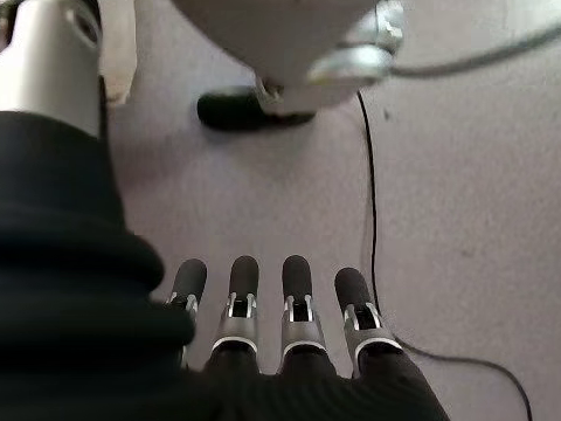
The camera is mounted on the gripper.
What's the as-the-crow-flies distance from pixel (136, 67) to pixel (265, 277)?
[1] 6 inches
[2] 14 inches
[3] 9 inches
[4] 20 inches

[2]

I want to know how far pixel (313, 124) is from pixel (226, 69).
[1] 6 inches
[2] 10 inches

[1]

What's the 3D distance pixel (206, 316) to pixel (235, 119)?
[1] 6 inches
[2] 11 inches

[2]

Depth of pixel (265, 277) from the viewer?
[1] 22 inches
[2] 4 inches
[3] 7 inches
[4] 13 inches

[1]

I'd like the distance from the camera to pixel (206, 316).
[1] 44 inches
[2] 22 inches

[2]

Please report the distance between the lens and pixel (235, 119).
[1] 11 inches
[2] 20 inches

[2]

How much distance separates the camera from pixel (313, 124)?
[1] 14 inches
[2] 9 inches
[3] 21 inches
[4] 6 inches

[3]

